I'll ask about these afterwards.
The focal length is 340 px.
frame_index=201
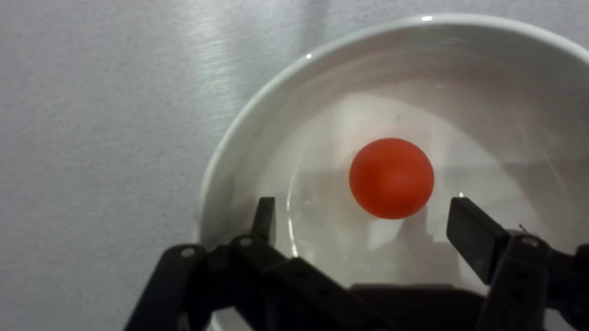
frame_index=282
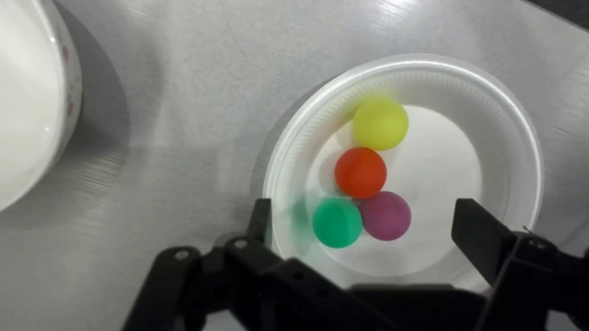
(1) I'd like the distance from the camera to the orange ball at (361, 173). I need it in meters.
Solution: 0.251 m.
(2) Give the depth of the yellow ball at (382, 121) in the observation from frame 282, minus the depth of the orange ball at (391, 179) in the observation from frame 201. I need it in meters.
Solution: 0.084 m.
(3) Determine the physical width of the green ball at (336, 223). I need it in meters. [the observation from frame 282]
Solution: 0.039 m.
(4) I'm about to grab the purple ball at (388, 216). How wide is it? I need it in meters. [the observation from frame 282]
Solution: 0.039 m.
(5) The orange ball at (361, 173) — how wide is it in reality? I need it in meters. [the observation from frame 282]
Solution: 0.039 m.
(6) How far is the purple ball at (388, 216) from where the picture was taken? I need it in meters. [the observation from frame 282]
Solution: 0.257 m.
